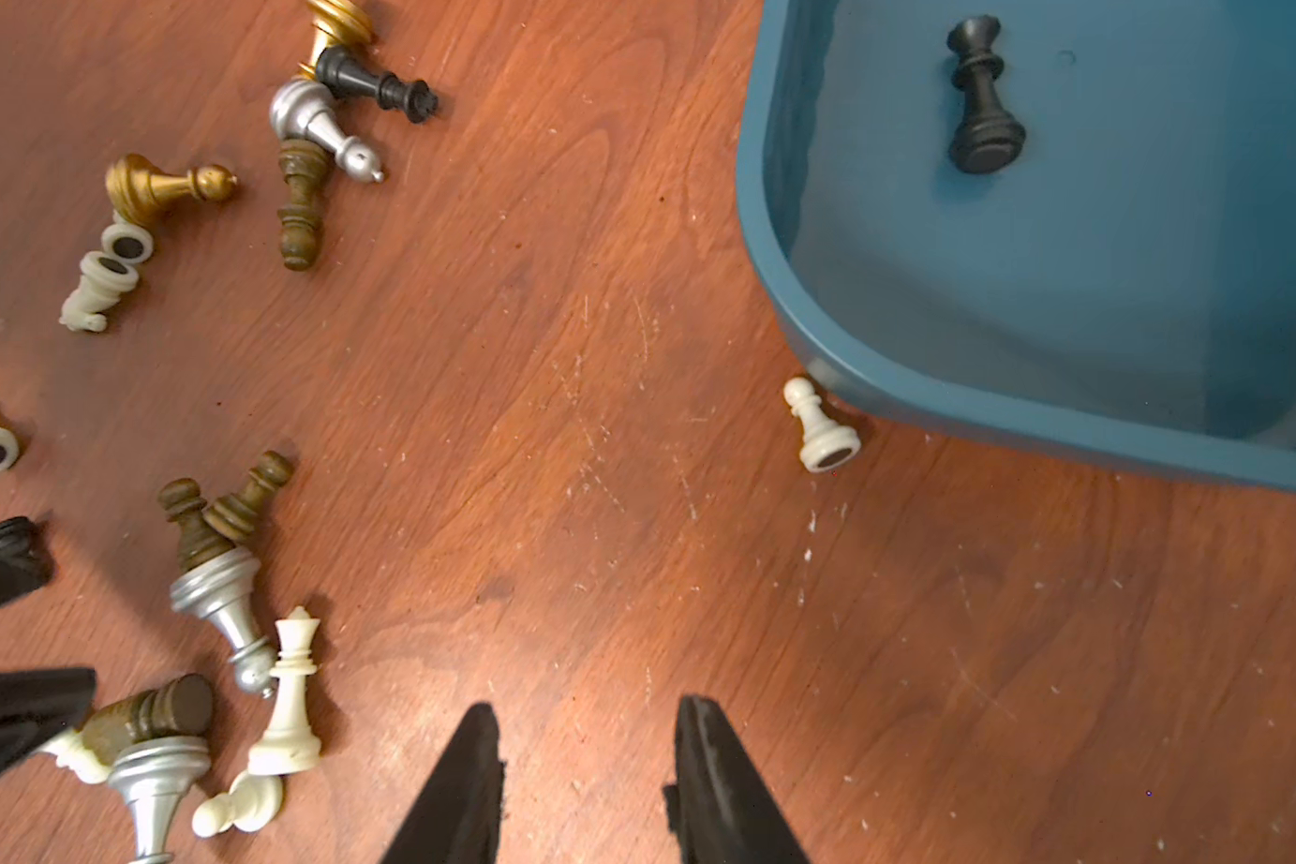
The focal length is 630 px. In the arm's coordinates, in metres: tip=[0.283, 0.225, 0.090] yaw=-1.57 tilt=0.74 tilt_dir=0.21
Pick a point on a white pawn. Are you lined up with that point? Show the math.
White pawn: at (821, 431)
Spot straight below the gripper: (661, 663)
Offset right in the picture ≈ 0.045 m
Offset up in the picture ≈ 0.057 m
Picture right, in the arm's axes = (cos(yaw), sin(yaw)) = (cos(-1.57), sin(-1.57)) = (0.001, -1.000)
Picture up, in the arm's axes = (-sin(yaw), cos(yaw)) = (1.000, 0.001)
Move = offset right × picture right + offset up × picture up = 0.045 × (0.001, -1.000) + 0.057 × (1.000, 0.001) = (0.057, -0.045) m
Goal = tip + move = (0.283, 0.225) + (0.057, -0.045) = (0.340, 0.180) m
Length of the move = √(0.057² + (-0.045)²) = 0.073 m
Lined up (within 0.02 m)? 0.073 ≥ 0.02, so no
